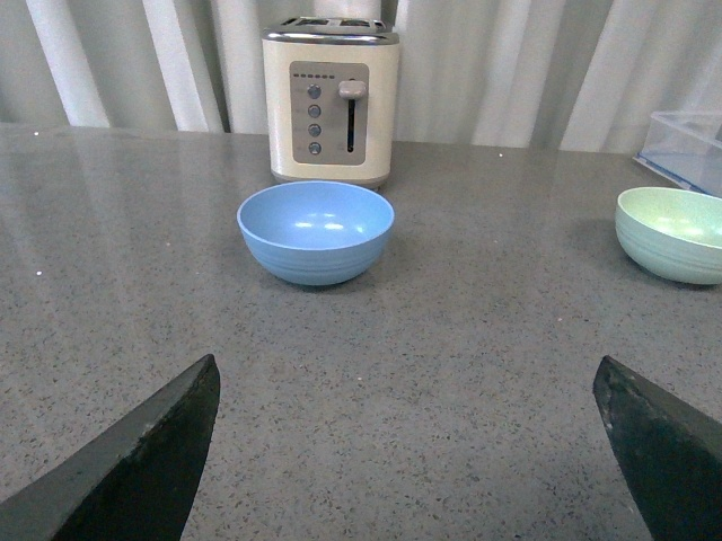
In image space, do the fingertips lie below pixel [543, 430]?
No.

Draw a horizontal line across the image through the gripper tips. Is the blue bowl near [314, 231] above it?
Yes.

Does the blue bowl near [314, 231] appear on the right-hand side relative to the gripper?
No.

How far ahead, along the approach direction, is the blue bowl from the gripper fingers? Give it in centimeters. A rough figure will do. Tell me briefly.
Estimated 33 cm.

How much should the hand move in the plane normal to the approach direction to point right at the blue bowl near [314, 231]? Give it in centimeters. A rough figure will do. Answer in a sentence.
Move 5 cm to the left and 11 cm down.

